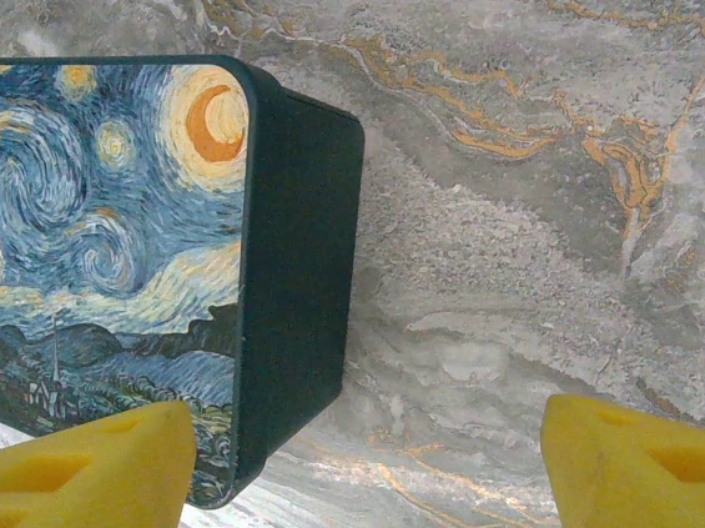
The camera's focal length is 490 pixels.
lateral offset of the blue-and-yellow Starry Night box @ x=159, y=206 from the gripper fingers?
left: 5.8 centimeters
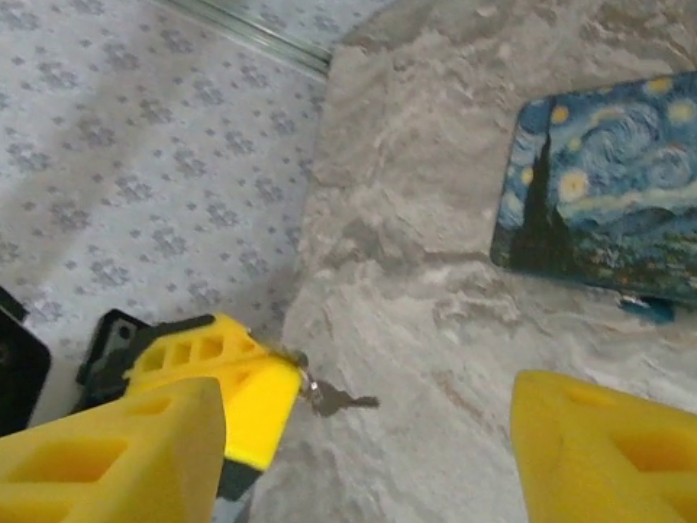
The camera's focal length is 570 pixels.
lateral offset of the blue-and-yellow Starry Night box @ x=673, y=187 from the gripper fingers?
right: 17.1 centimeters
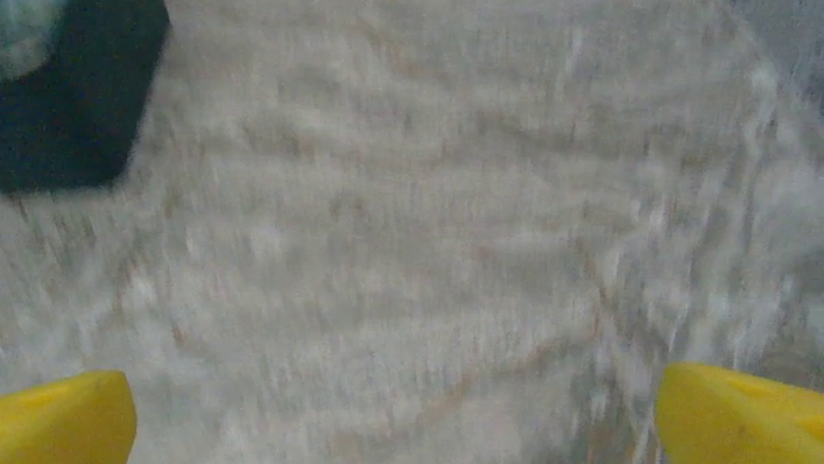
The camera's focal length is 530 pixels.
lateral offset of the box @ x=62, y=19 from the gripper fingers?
left: 11.2 centimeters
